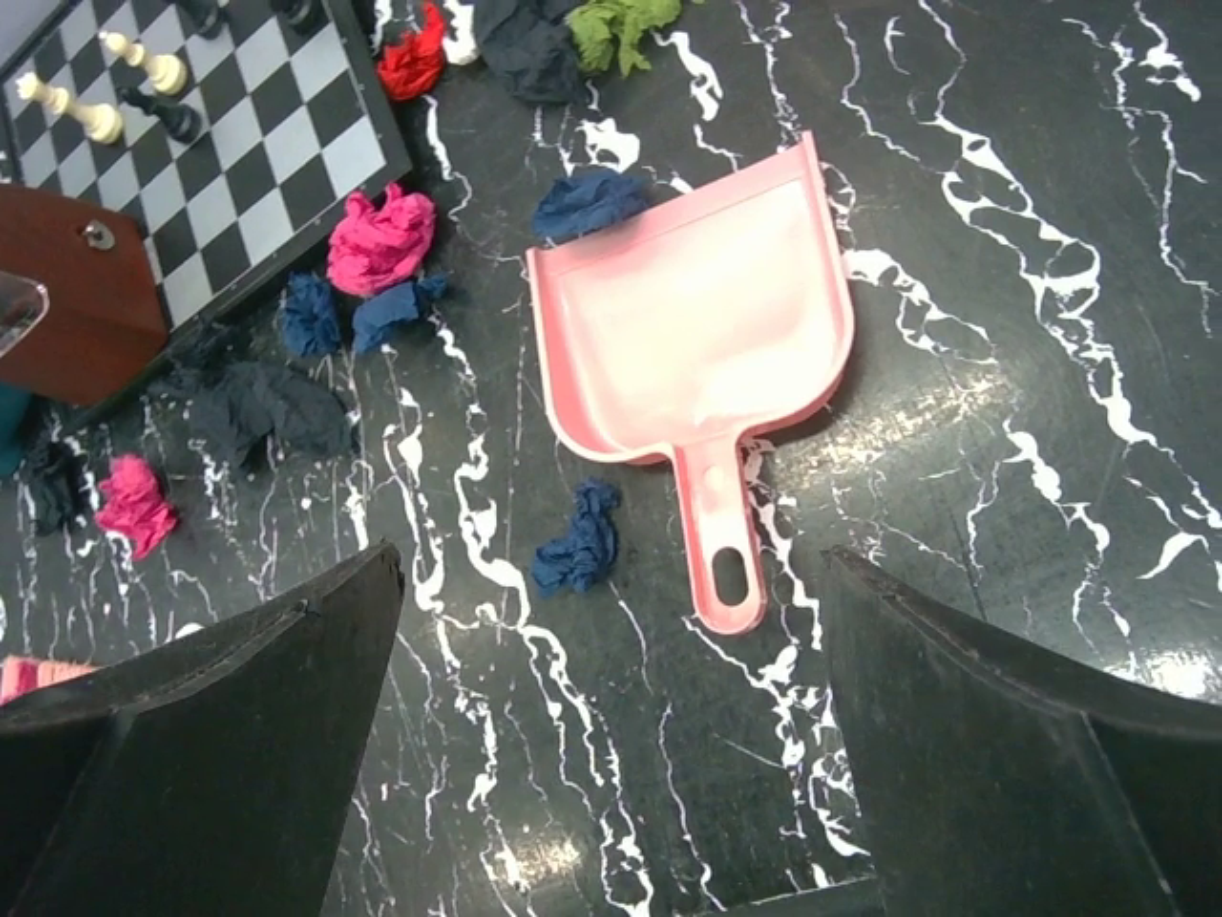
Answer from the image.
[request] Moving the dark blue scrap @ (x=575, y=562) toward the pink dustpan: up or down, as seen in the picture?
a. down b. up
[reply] b
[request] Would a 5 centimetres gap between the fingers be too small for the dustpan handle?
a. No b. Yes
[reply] a
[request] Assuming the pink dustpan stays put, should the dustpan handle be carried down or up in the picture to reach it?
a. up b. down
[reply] a
